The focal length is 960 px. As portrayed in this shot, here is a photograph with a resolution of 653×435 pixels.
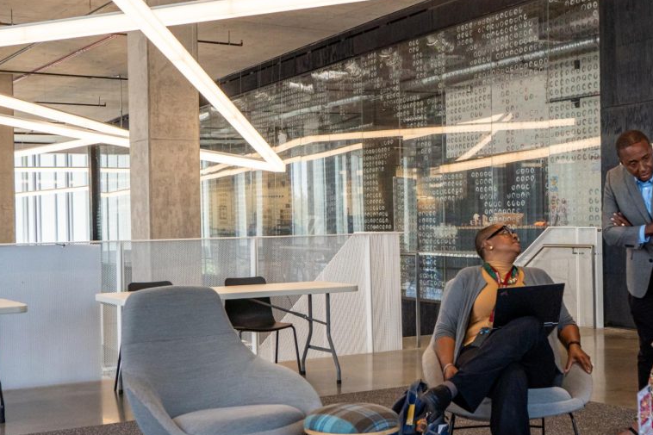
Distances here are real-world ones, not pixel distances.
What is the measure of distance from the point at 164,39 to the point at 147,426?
3.28 metres

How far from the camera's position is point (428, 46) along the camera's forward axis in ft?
42.0

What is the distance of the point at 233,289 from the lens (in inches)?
275

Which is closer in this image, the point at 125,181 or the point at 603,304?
the point at 603,304

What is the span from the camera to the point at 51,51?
15247mm

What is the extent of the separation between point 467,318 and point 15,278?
412 cm

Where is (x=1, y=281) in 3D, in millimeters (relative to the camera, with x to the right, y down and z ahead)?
(-2405, 473, 7206)

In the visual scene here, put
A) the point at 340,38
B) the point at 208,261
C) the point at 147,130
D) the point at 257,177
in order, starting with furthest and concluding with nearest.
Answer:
1. the point at 257,177
2. the point at 340,38
3. the point at 147,130
4. the point at 208,261

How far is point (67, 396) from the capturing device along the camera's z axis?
6.79 metres

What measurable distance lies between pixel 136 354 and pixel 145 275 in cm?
372

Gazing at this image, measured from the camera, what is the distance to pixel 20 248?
7264 millimetres

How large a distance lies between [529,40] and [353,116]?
444 cm

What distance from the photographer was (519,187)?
1103 centimetres

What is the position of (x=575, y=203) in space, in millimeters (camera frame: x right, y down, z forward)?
(2671, -148, 10167)

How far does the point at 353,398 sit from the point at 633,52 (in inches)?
200

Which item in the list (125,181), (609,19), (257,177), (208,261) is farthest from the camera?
(125,181)

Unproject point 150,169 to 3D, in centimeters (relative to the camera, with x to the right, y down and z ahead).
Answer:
(-216, -59, 1186)

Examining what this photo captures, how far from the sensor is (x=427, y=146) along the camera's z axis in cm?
1295

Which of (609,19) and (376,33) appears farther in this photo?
(376,33)

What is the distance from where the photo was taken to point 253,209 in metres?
18.1

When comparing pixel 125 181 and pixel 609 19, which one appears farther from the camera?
pixel 125 181

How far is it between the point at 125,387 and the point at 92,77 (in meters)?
14.9

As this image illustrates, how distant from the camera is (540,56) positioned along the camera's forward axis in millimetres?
10640
